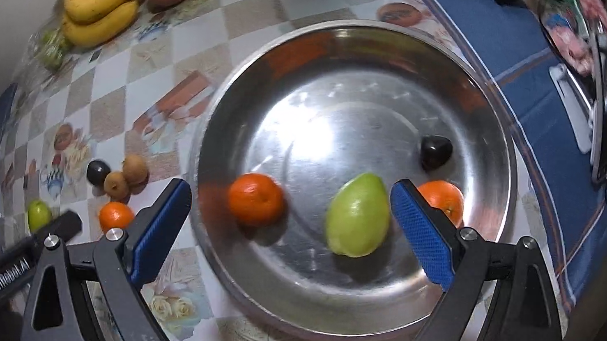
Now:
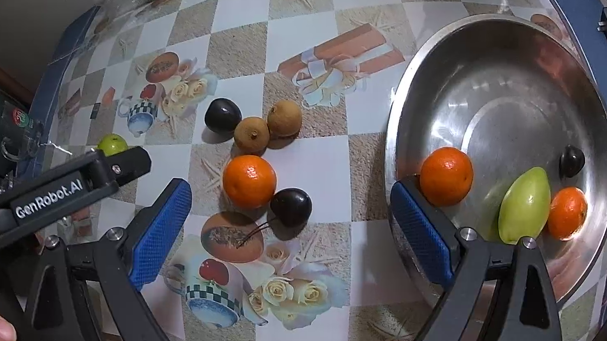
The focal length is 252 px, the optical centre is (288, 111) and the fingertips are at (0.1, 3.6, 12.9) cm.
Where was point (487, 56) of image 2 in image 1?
[310, 68]
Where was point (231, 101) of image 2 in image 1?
[103, 160]
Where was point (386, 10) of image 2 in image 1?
[213, 52]
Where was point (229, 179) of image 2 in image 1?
[102, 223]
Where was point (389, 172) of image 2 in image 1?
[195, 204]
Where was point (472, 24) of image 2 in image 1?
[280, 44]
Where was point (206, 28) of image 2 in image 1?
[87, 99]
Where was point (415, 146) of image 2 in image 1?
[231, 175]
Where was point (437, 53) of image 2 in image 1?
[238, 86]
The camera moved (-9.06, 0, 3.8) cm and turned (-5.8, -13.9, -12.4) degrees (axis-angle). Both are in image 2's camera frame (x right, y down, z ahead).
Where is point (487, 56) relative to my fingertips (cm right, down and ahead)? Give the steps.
Match in image 1: (310, 68)
Lens distortion: too large to triangulate
Estimated depth ≈ 15.7 cm
Right of the camera ≈ 16.4 cm
Down from the camera ≈ -4.6 cm
Offset = (right, down, depth) − fingertips = (16.4, -4.6, 15.7) − (0.1, 3.6, 12.9) = (16.3, -8.2, 2.8) cm
Between the fingers? no
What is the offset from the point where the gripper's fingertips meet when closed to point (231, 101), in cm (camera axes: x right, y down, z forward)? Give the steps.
Match in image 1: (103, 160)
Lens distortion: too large to triangulate
Estimated depth ≈ 20.0 cm
Right of the camera = (x − centre x) × depth ÷ focal length = (231 − 288) × 20.0 ÷ 252 = -4.5 cm
Down from the camera = (y − centre y) × depth ÷ focal length = (101 − 111) × 20.0 ÷ 252 = -0.8 cm
Offset = (right, down, depth) − fingertips = (-4.5, -0.8, 20.0) − (0.1, 3.6, 12.9) = (-4.6, -4.4, 7.1) cm
Between the fingers? no
